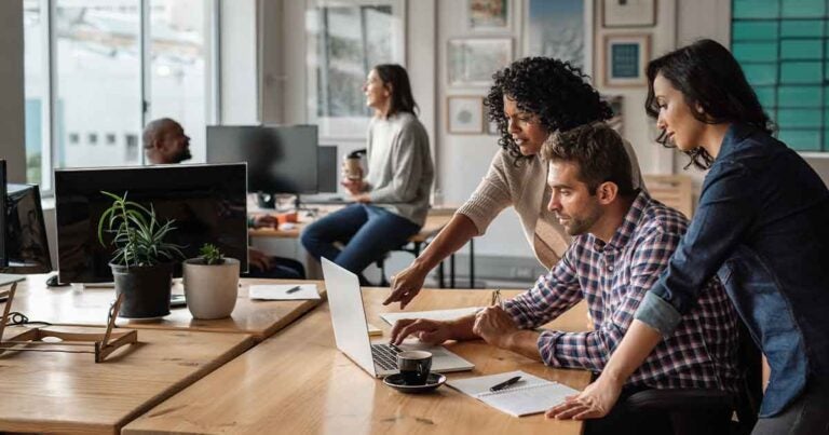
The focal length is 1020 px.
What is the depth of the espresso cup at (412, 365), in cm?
200.4
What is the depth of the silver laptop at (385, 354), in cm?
222.5
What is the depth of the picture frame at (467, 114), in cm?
734.8
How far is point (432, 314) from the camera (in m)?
2.727
